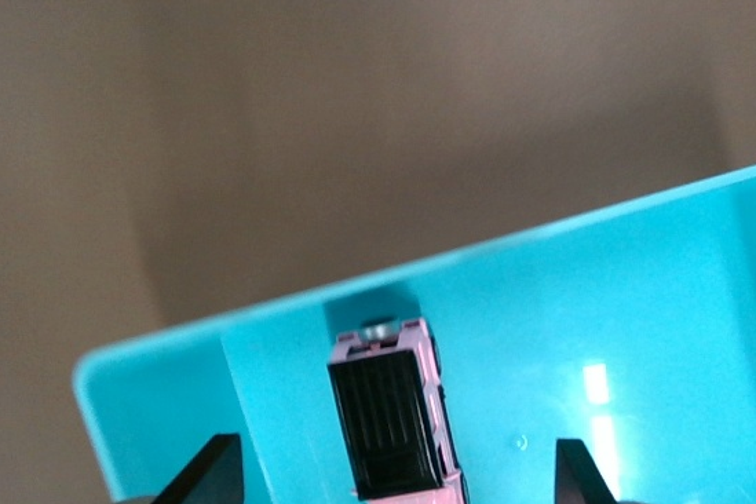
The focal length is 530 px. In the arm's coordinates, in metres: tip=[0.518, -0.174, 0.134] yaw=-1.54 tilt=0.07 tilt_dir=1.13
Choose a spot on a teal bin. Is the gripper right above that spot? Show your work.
Teal bin: at (687, 328)
Where the gripper would land: (427, 357)
Offset right in the picture: about 0.141 m
Offset up in the picture: about 0.008 m
Picture right, in the arm's axes = (cos(yaw), sin(yaw)) = (cos(-1.54), sin(-1.54)) = (0.031, -1.000)
Picture up, in the arm's axes = (-sin(yaw), cos(yaw)) = (1.000, 0.031)
Move = offset right * picture right + offset up * picture up = 0.141 * (0.031, -1.000) + 0.008 * (1.000, 0.031) = (0.012, -0.141) m
Goal = tip + move = (0.518, -0.174) + (0.012, -0.141) = (0.530, -0.315) m
Distance to move = sqrt(0.012^2 + (-0.141)^2) = 0.142 m
Lined up (within 0.02 m)? 0.142 >= 0.02, so no
